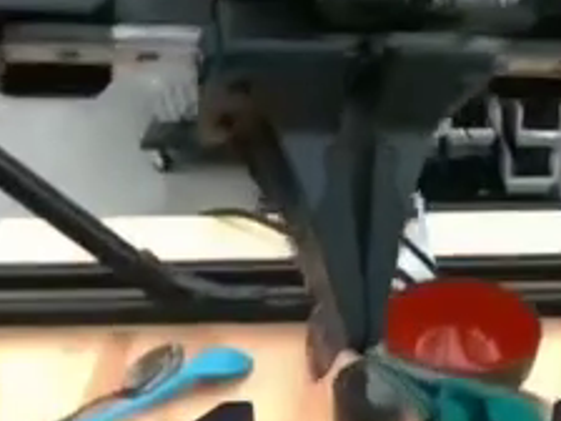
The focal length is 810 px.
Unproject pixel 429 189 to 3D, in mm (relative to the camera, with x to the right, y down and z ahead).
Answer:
(436, -58, 2355)

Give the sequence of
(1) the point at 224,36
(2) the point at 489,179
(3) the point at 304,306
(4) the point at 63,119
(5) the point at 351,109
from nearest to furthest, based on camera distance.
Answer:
(1) the point at 224,36, (5) the point at 351,109, (3) the point at 304,306, (2) the point at 489,179, (4) the point at 63,119

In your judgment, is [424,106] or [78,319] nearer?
[424,106]

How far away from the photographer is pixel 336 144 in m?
0.204

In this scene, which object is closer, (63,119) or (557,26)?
(557,26)

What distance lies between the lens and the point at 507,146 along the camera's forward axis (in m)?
2.286

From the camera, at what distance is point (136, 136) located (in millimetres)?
3129

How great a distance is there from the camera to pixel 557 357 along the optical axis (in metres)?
0.621

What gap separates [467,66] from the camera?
205mm

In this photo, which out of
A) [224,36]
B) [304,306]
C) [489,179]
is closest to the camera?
[224,36]

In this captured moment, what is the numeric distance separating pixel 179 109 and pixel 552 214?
2225mm

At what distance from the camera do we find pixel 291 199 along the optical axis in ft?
0.682

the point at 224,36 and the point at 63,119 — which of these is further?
the point at 63,119

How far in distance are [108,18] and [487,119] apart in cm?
216.9

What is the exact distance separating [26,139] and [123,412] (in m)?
2.734

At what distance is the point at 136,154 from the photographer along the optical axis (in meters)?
2.989

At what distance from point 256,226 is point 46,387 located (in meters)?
0.273

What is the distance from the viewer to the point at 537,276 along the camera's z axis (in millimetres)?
697

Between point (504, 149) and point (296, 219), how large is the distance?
2.179 metres

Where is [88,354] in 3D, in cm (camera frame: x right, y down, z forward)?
(-15.5, 11.8, 65.5)

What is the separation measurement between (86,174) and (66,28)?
273.3 centimetres

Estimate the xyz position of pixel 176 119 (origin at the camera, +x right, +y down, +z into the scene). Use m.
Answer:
(-0.362, -0.315, 2.928)

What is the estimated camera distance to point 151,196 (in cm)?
268.1
